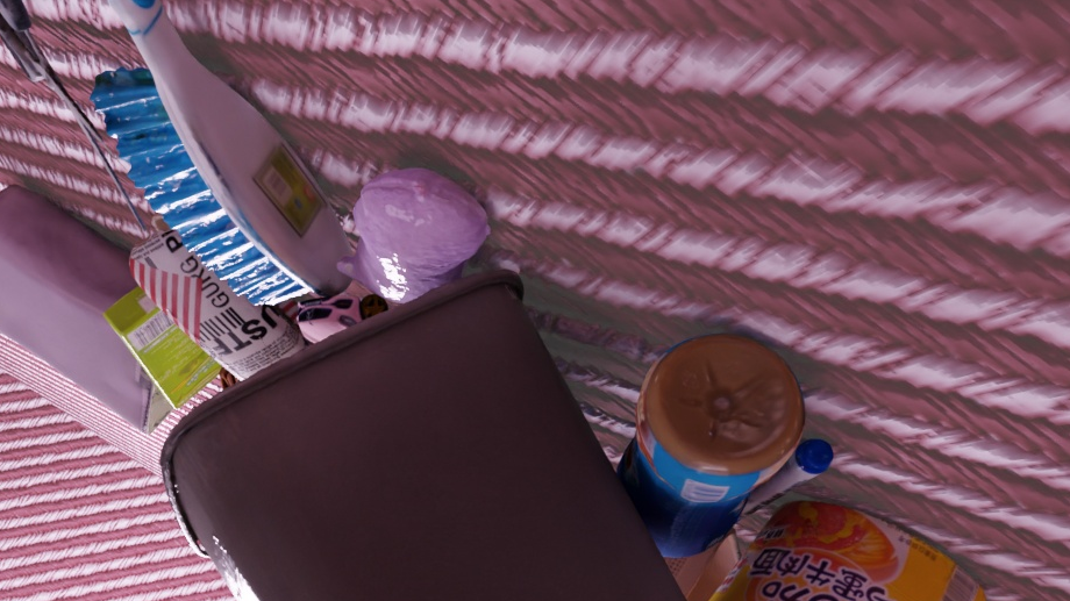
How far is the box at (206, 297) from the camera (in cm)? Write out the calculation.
Edge pixels: (134, 247), (279, 361)
Real span ≈ 12.8 cm
Span in the image = sqrt((279 - 134)^2 + (361 - 247)^2) = 184 px
Focal length ≈ 1070 px
Depth = focal length * real span / span in the image = 1070 * 12.8 / 184 = 74.4 cm
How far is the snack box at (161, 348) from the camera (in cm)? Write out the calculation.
Edge pixels: (120, 297), (200, 390)
Real span ≈ 9.5 cm
Span in the image = sqrt((200 - 120)^2 + (390 - 297)^2) = 123 px
Depth = focal length * real span / span in the image = 1070 * 9.5 / 123 = 82.6 cm
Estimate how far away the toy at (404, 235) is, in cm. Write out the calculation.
Edge pixels: (448, 178), (373, 292)
Real span ≈ 6.4 cm
Span in the image = sqrt((448 - 373)^2 + (292 - 178)^2) = 136 px
Depth = focal length * real span / span in the image = 1070 * 6.4 / 136 = 50.4 cm
